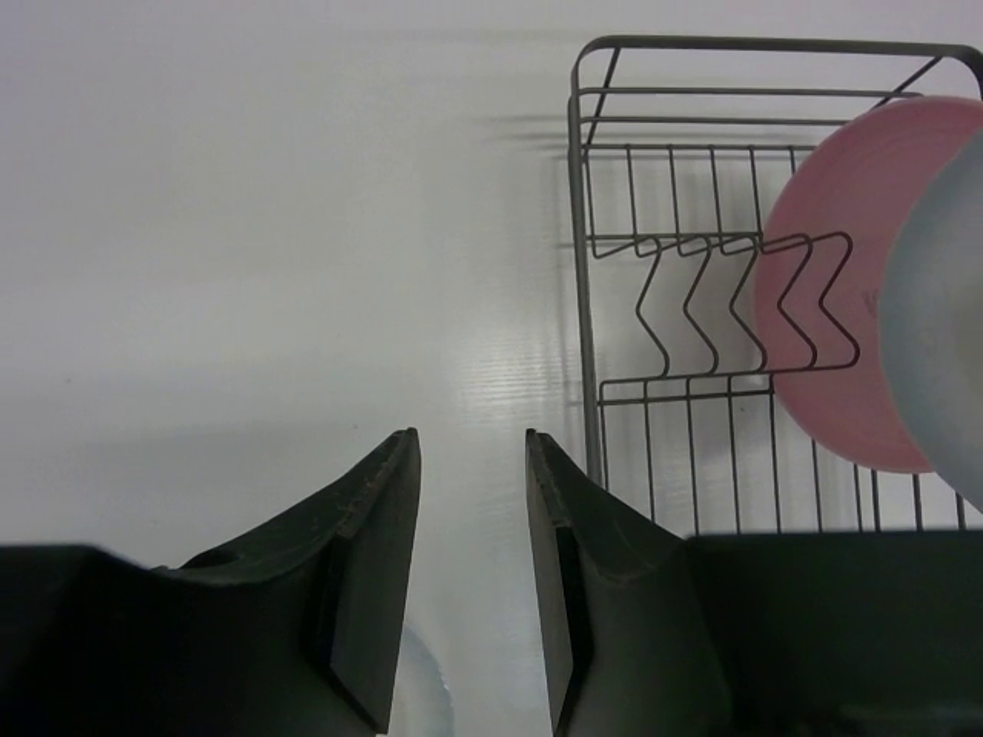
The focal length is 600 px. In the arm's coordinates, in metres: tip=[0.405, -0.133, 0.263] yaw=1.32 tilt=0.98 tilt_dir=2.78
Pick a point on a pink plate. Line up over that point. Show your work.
Pink plate: pixel (857, 185)
Spot straight below the gripper: (429, 434)
Error right in the image ≈ 0.242 m
Error up in the image ≈ 0.142 m
Image right, in the arm's axes = (cos(yaw), sin(yaw)) = (cos(1.32), sin(1.32)) = (0.248, 0.969)
Image up, in the arm's axes = (-sin(yaw), cos(yaw)) = (-0.969, 0.248)
Move = error right * image right + error up * image up = 0.242 * (0.248, 0.969) + 0.142 * (-0.969, 0.248) = (-0.078, 0.270) m
Goal = tip + move = (0.405, -0.133) + (-0.078, 0.270) = (0.327, 0.137) m
Length of the move = sqrt((-0.078)^2 + 0.270^2) = 0.281 m
Lined up before the move (within 0.02 m)? 0.281 >= 0.02, so no
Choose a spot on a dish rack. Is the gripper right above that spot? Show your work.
Dish rack: pixel (684, 154)
Spot straight below the gripper: (429, 434)
Error right in the image ≈ 0.180 m
Error up in the image ≈ 0.197 m
Image right, in the arm's axes = (cos(yaw), sin(yaw)) = (cos(1.32), sin(1.32)) = (0.248, 0.969)
Image up, in the arm's axes = (-sin(yaw), cos(yaw)) = (-0.969, 0.248)
Move = error right * image right + error up * image up = 0.180 * (0.248, 0.969) + 0.197 * (-0.969, 0.248) = (-0.146, 0.223) m
Goal = tip + move = (0.405, -0.133) + (-0.146, 0.223) = (0.259, 0.090) m
Length of the move = sqrt((-0.146)^2 + 0.223^2) = 0.267 m
Lined up (within 0.02 m)? 0.267 >= 0.02, so no
